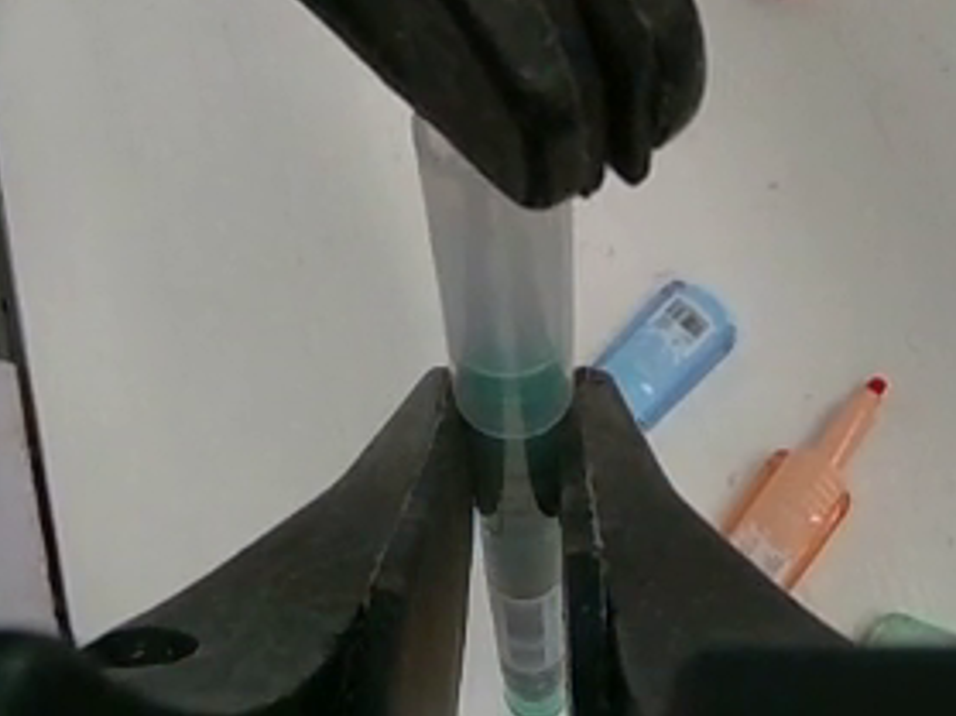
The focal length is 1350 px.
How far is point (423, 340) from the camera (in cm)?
42.1
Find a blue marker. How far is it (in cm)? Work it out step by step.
Pixel: (683, 330)
Edge pixels: (634, 317), (697, 380)
Size in the image = sqrt((697 - 634)^2 + (380 - 317)^2) = 89 px
Physical size ≈ 2.6 cm
Distance = focal length * physical size / size in the image = 1350 * 2.6 / 89 = 39.4 cm
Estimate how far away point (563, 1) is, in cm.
7.9
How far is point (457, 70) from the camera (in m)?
0.082
